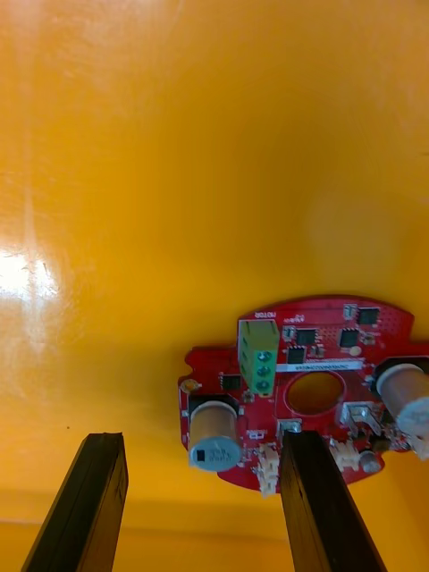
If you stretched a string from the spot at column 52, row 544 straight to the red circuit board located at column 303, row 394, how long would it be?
83 mm

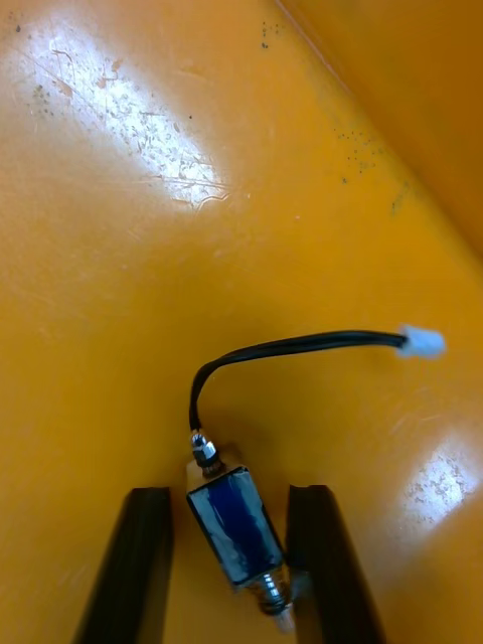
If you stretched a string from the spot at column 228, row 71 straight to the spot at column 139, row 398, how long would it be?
85 mm

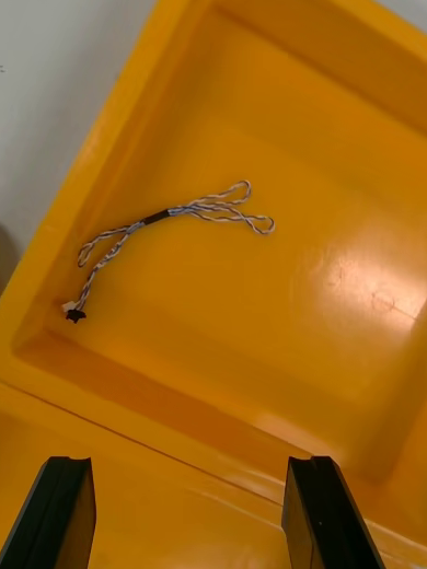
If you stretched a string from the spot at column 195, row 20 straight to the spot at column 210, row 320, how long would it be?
212 mm

